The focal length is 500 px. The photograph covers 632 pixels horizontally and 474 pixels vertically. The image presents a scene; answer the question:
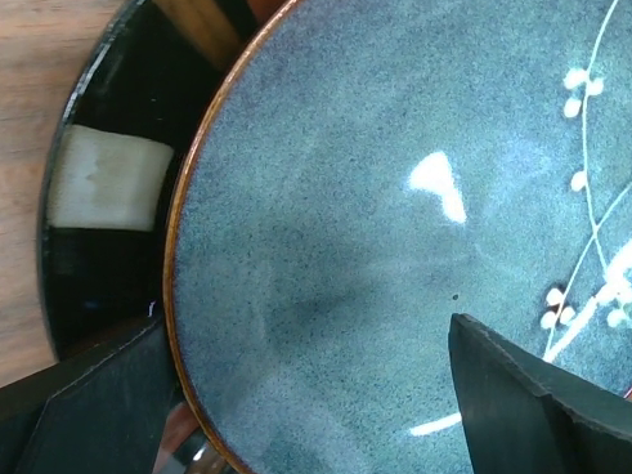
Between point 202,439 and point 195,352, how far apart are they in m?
0.033

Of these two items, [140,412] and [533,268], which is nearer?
[140,412]

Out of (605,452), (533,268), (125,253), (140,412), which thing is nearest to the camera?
(605,452)

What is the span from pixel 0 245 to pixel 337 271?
0.320 ft

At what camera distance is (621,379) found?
207 mm

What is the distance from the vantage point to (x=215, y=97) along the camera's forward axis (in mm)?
119

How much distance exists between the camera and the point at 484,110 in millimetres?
159

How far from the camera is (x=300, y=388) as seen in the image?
163 millimetres

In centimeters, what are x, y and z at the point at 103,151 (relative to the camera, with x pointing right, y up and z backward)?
(-5.2, 2.1, -12.5)

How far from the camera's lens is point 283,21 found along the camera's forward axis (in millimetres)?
118

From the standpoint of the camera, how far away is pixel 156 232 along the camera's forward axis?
0.143 m

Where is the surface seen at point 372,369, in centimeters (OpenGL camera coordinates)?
(2.0, -4.6, -17.5)

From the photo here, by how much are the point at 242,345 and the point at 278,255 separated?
0.028 meters

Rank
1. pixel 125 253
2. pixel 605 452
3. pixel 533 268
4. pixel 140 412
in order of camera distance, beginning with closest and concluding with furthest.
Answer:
pixel 605 452 < pixel 140 412 < pixel 125 253 < pixel 533 268

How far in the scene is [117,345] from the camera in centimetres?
11.2

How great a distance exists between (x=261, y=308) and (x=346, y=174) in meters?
0.047

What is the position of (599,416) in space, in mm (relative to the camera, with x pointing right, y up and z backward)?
(42, -27, -72)

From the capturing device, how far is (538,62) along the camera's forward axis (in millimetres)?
156

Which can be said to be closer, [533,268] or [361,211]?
[361,211]

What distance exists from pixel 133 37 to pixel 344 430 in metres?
0.136

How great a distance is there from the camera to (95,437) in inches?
3.78

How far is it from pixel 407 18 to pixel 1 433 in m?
0.126

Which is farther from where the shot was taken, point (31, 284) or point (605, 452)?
point (31, 284)
